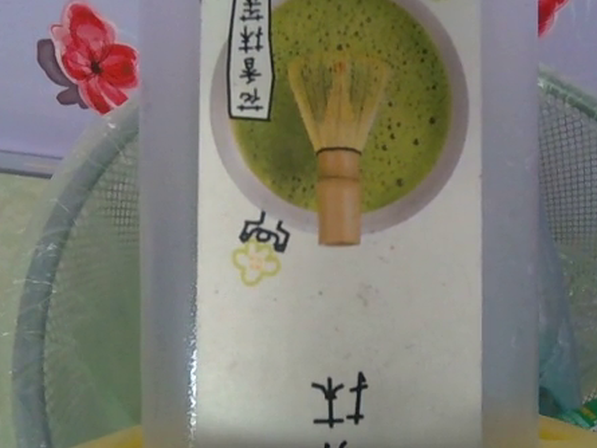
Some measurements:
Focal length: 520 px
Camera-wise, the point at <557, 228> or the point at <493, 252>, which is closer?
The point at <493, 252>, I think.
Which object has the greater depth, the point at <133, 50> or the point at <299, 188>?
The point at <133, 50> sits farther back.
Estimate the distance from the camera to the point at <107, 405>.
6.5 inches from the camera.
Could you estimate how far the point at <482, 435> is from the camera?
About 2.7 inches from the camera.
